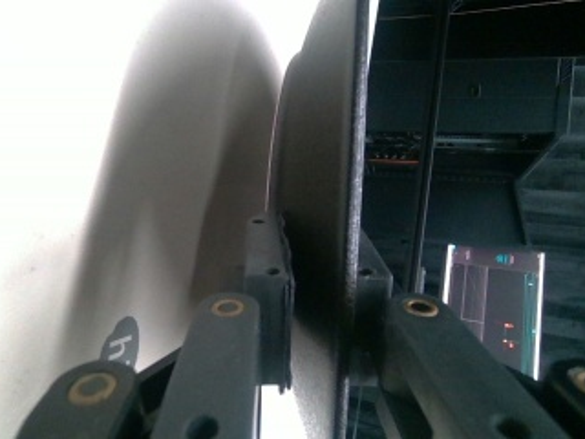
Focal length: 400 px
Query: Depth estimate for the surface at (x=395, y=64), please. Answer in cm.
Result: 148.0 centimeters
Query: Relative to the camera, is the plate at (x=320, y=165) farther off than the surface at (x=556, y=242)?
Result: no
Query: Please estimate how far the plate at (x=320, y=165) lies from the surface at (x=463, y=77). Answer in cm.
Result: 162.5 centimeters
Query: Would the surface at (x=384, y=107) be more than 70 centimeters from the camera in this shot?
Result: yes
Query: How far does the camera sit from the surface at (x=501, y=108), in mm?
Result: 1471 millimeters
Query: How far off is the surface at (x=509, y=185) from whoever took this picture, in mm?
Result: 1867 millimeters
